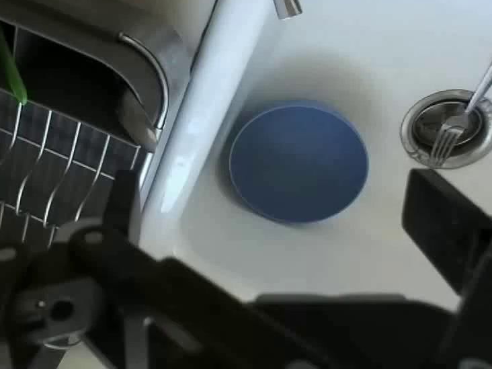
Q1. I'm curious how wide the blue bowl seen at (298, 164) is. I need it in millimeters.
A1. Roughly 175 mm.

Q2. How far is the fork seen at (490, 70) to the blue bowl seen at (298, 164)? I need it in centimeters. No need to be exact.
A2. Roughly 24 cm.

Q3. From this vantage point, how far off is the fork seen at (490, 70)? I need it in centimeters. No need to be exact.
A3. Roughly 57 cm.

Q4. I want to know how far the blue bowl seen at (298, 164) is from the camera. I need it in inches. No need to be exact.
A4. Roughly 24 in.

